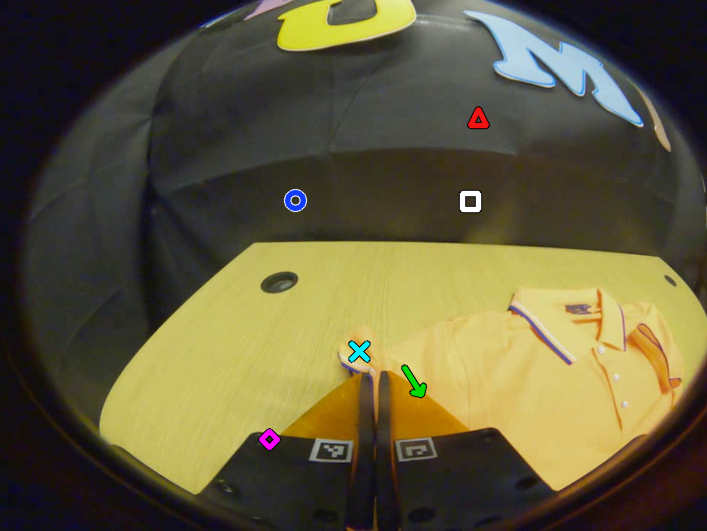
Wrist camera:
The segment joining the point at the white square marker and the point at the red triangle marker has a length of seventeen centimetres.
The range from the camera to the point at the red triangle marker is twenty-seven centimetres.
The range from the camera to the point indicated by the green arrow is eleven centimetres.
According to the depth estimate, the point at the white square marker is thirty-five centimetres from the camera.
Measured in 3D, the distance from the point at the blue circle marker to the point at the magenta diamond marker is forty-four centimetres.
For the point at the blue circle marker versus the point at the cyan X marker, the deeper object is the point at the blue circle marker.
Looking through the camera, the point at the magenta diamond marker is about six centimetres away.
